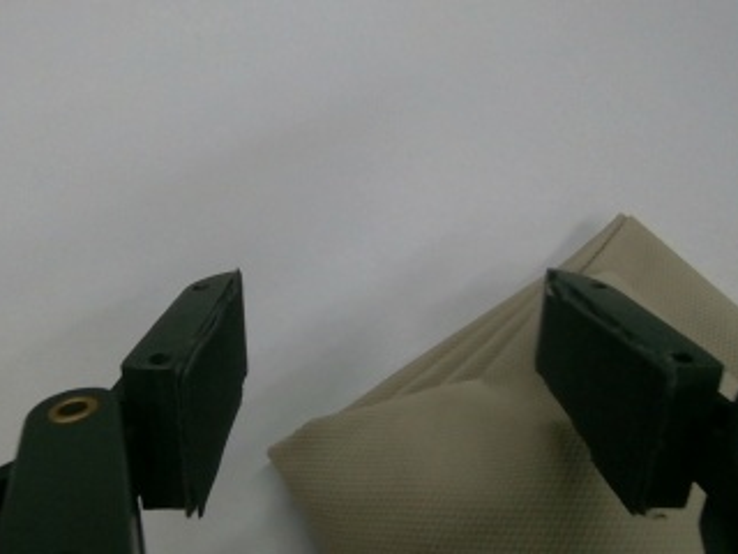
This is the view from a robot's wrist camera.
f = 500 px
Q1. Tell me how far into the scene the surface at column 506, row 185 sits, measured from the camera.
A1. about 7.3 inches

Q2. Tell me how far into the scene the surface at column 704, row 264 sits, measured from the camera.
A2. about 7.0 inches

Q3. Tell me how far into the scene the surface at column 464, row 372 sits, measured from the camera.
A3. about 5.1 inches

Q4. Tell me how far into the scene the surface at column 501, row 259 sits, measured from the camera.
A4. about 6.6 inches

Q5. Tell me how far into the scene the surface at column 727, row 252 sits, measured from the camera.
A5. about 7.1 inches

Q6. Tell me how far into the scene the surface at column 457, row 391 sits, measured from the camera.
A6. about 4.6 inches

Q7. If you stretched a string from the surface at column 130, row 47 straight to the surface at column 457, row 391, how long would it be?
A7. about 7.4 inches

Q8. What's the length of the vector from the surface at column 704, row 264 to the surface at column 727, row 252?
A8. about 0.5 inches

